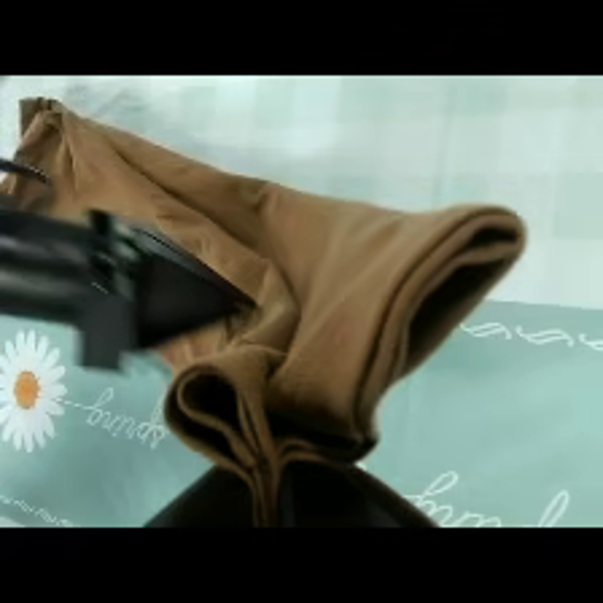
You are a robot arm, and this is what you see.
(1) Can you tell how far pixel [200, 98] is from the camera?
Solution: 0.528 metres from the camera.
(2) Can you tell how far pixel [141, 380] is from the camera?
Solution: 0.547 metres from the camera.
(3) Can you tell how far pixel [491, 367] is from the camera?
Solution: 0.389 metres from the camera.
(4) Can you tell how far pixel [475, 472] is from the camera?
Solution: 0.390 metres from the camera.
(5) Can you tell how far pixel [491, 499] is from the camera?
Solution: 0.384 metres from the camera.
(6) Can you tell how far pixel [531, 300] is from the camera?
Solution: 0.378 metres from the camera.
